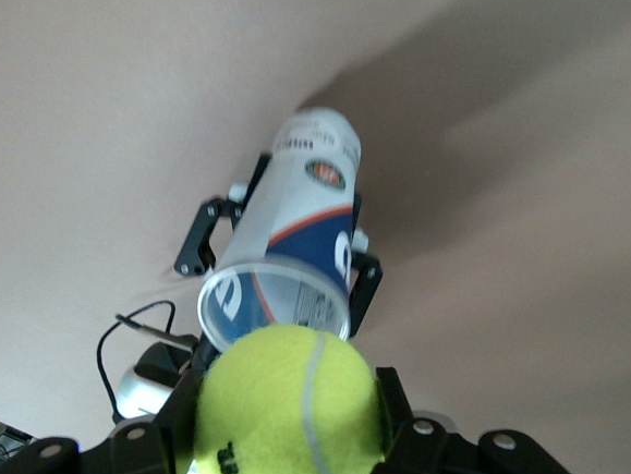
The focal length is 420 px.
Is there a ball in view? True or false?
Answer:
true
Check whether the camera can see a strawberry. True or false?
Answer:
false
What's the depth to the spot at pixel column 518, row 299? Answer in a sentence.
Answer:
The range from the camera to the spot at pixel column 518, row 299 is 47 centimetres.
